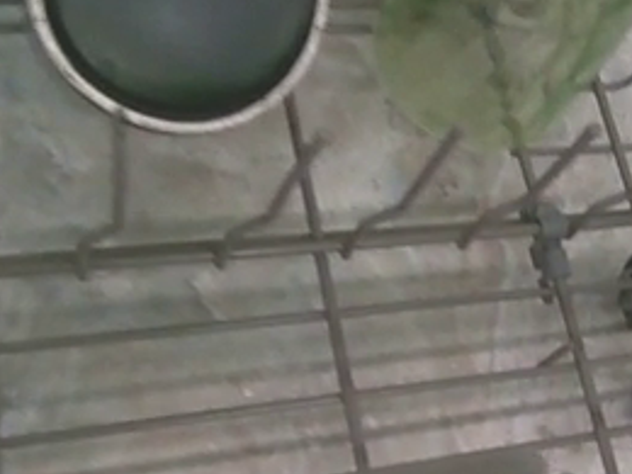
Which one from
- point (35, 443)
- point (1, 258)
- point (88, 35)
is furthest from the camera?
point (1, 258)

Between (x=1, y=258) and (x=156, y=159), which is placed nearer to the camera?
(x=1, y=258)

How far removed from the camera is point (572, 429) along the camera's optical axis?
36.0 cm

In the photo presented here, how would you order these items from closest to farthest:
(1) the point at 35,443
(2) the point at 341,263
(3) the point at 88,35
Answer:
(3) the point at 88,35
(1) the point at 35,443
(2) the point at 341,263

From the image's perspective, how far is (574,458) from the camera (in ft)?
1.16

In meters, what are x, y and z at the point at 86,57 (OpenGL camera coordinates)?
(-0.059, 0.046, -0.254)

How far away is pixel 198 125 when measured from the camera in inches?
10.36

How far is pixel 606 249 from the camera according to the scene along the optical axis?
1.301 feet

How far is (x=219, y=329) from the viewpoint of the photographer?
344 millimetres

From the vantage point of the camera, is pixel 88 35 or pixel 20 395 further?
pixel 20 395

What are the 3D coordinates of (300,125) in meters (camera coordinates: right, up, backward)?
(-0.006, 0.045, -0.391)

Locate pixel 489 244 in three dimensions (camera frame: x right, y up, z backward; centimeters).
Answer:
(7.2, -0.3, -38.7)

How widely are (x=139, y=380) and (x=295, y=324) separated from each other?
0.195 ft

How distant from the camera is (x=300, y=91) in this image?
0.40 meters

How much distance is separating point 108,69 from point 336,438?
154 mm

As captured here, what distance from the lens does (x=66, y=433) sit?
1.037 feet

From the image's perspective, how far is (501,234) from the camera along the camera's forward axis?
358 mm

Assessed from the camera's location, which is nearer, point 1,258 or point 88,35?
point 88,35

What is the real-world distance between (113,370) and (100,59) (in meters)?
0.12

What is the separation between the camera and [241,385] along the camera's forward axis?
1.110 ft

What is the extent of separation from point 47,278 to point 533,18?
186 mm

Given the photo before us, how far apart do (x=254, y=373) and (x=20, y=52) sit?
0.501 ft

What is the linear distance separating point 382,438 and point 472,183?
119 mm
